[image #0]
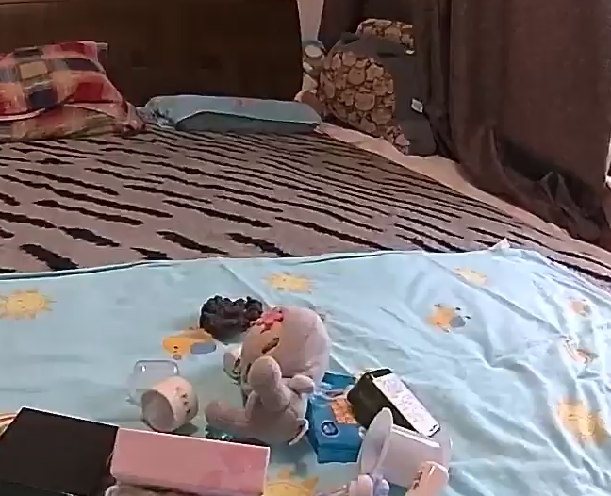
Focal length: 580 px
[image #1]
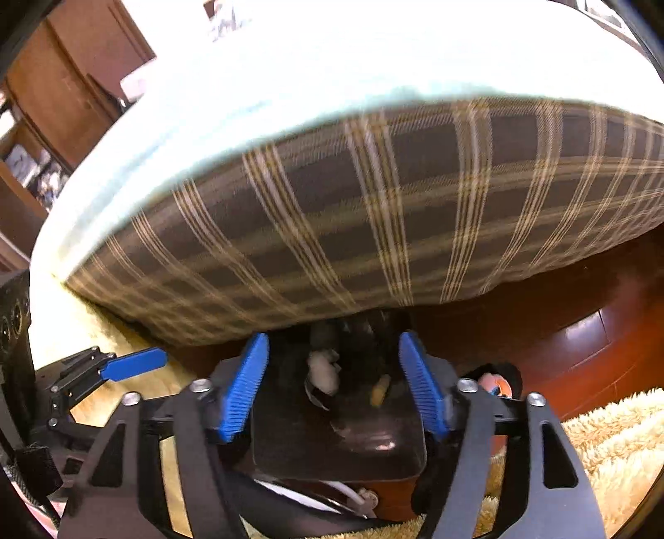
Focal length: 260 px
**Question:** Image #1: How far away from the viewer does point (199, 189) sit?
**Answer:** approximately 3.1 in

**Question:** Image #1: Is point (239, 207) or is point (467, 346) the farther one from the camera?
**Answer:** point (467, 346)

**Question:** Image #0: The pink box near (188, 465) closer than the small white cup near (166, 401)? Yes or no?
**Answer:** yes

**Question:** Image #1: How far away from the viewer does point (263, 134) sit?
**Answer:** approximately 2.6 in

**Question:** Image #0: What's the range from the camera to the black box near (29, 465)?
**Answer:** approximately 10.9 in

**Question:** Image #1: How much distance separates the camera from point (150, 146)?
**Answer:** approximately 2.8 in

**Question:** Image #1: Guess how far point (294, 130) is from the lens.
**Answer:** approximately 2.5 in

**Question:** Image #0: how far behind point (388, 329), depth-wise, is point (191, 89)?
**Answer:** approximately 54.1 in

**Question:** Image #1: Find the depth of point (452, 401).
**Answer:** approximately 2.7 in

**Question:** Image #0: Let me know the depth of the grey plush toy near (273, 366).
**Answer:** approximately 13.5 in

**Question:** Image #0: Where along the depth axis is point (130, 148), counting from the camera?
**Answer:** approximately 53.0 in

